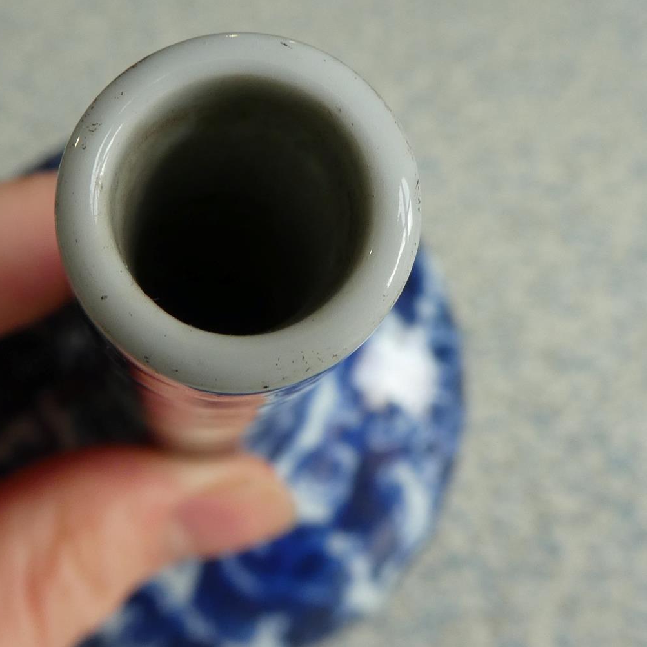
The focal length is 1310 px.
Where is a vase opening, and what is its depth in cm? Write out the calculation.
Location: (241, 204)
Opposite edges: (162, 309), (322, 102)
Apparent size = √((322 - 162)² + (309 - 102)²) = 262 px
Real size ≈ 2.2 cm
Distance from the camera = focal length · real size / apparent size = 1310 · 2.2 / 262 = 11.0 cm
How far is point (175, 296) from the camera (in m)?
0.121
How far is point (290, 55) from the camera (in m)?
0.101
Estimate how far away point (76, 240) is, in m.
0.096
